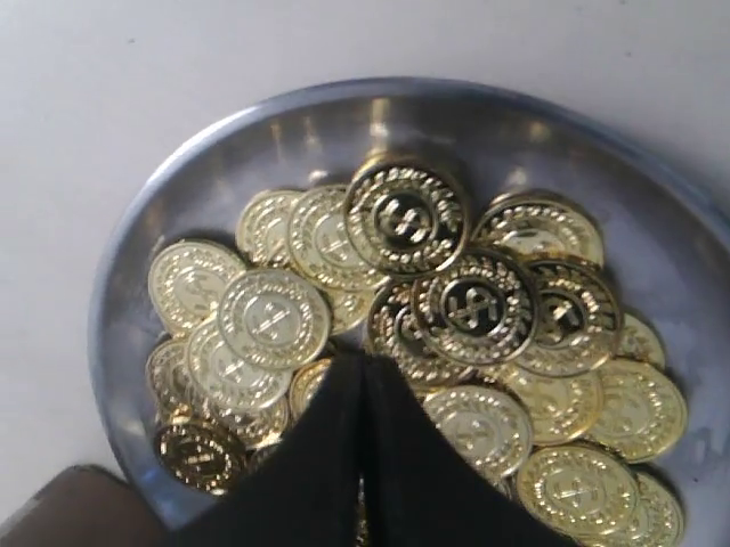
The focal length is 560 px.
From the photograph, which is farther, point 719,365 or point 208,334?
point 208,334

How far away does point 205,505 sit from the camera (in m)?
0.202

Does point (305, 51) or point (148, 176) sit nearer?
point (305, 51)

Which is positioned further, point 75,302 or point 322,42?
point 75,302

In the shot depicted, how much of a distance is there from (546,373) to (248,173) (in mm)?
100

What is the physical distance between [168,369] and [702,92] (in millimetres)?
170

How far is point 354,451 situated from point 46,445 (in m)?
0.196

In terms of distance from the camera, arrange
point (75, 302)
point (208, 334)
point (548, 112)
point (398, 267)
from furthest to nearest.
point (75, 302), point (208, 334), point (398, 267), point (548, 112)

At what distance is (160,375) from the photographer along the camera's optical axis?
0.616 ft

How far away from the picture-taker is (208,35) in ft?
0.500

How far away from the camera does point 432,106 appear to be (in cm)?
13.8

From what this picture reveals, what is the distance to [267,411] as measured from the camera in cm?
18.2

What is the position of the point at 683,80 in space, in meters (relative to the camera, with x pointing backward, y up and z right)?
(-0.129, 0.038, 0.073)

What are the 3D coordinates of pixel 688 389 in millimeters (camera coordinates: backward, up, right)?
(-151, -38, 87)

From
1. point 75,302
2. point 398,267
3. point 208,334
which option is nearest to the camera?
point 398,267

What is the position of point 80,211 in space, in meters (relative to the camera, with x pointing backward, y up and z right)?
(-0.183, 0.012, -0.091)

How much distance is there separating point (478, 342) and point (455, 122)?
60 mm

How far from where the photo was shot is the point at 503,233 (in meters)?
0.148

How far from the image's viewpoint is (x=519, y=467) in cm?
16.8

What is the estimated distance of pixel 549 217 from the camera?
5.64 inches

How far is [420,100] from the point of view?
13.8 centimetres

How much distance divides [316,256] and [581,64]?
8.4cm

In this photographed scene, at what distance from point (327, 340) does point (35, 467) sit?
0.151 meters
